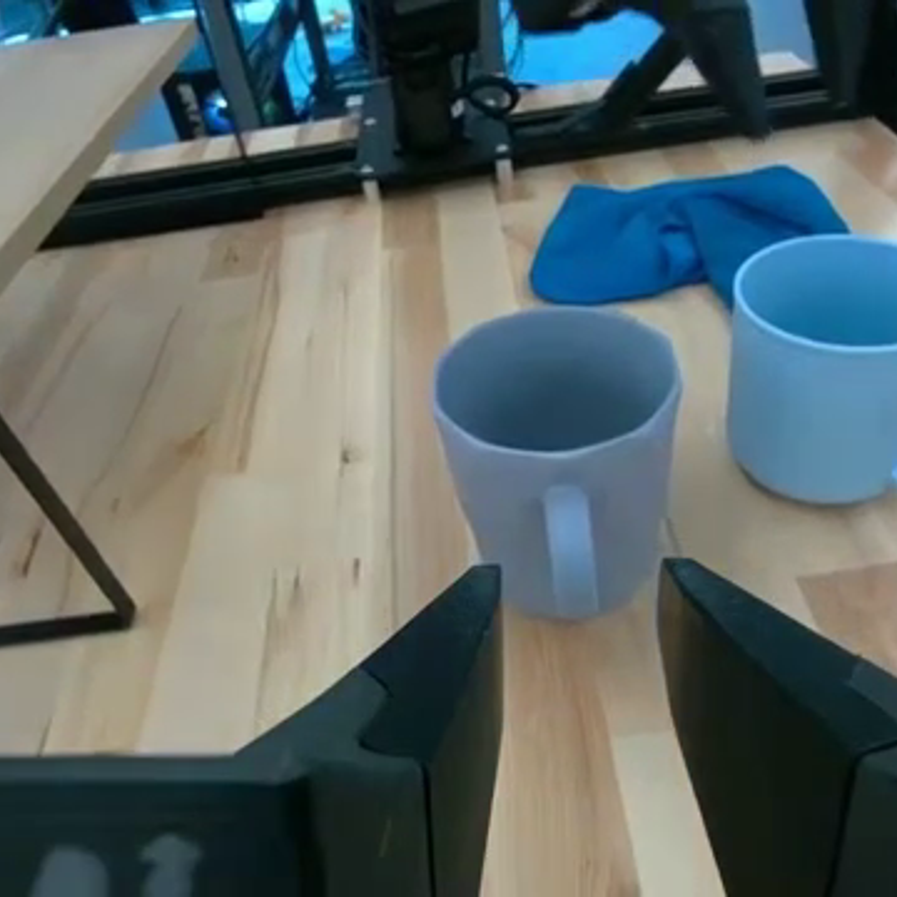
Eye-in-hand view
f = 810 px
<question>Rotating the picture 90 degrees counterclockwise, which would sit farther right, the light blue mug at (850, 302) or the handle at (569, 519)? Format: JSON</question>
<answer>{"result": "the handle"}</answer>
<question>To nest the handle at (569, 519) onto the light blue mug at (850, 302), which horizontal direction must the handle at (569, 519) move as the camera sees it: right or left? Format: JSON</question>
<answer>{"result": "right"}</answer>
<question>Scanning the image right to left, which of the light blue mug at (850, 302) or the handle at (569, 519) would the arm reach last? Format: JSON</question>
<answer>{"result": "the handle"}</answer>
<question>Suppose the image is rotated 180 degrees. Which of the grey-blue mug at (556, 384) or the handle at (569, 519) would end up nearer the bottom edge? Format: JSON</question>
<answer>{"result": "the grey-blue mug"}</answer>
